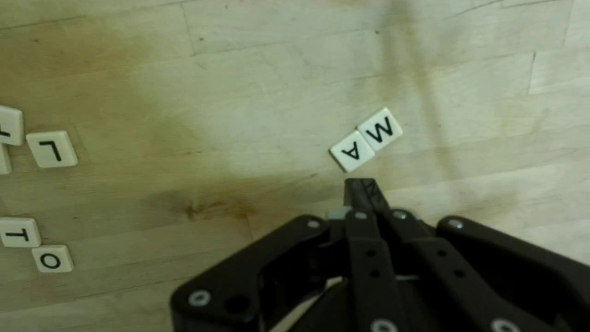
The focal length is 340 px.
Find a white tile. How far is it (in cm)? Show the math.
Position in the image: (50, 144)
Edges: (32, 151), (73, 148)
Apparent size = √((73 - 32)² + (151 - 148)²) = 41 px
True size ≈ 2.0 cm
Distance = focal length · true size / apparent size = 340 · 2.0 / 41 = 16.6 cm
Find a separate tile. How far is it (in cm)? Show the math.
Position in the image: (380, 129)
Edges: (366, 140), (395, 119)
Apparent size = √((395 - 366)² + (140 - 119)²) = 36 px
True size ≈ 1.9 cm
Distance = focal length · true size / apparent size = 340 · 1.9 / 36 = 17.9 cm
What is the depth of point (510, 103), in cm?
18.6
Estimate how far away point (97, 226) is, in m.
0.20
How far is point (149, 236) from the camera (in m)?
0.21
